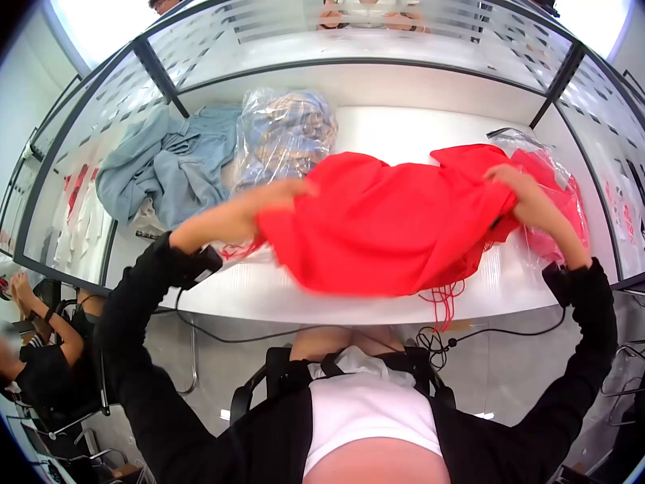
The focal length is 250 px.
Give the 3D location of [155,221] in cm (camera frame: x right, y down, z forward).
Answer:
(-34.2, -4.0, 42.1)

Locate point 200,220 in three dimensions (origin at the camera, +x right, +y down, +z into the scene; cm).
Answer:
(-14.0, -2.4, 25.9)

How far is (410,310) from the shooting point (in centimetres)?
39.9

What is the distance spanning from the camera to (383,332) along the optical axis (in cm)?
58.0

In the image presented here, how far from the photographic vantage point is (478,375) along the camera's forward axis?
35.91 inches

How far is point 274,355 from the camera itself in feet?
2.06

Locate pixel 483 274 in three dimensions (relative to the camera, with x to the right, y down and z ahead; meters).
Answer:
(0.308, 0.065, 0.402)

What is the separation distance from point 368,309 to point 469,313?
0.19 meters

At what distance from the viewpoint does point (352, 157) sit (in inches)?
17.54

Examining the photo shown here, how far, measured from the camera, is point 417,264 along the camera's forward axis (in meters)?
0.30

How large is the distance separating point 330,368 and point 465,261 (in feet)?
1.06

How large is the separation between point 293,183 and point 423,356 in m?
0.56

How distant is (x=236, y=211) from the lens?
0.26m

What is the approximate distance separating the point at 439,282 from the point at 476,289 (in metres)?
0.10

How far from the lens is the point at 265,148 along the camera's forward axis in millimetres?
452

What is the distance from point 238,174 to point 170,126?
216 millimetres

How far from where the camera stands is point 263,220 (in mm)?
262
